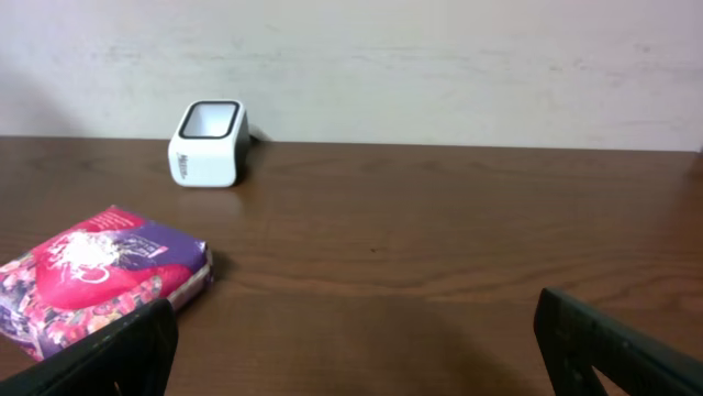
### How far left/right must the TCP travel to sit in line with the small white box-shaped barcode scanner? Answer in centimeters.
18.3 cm to the left

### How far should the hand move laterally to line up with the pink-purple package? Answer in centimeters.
17.2 cm to the left

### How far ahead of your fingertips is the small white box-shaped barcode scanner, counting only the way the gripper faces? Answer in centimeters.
37.2 cm

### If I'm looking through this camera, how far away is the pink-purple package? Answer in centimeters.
26.7 cm

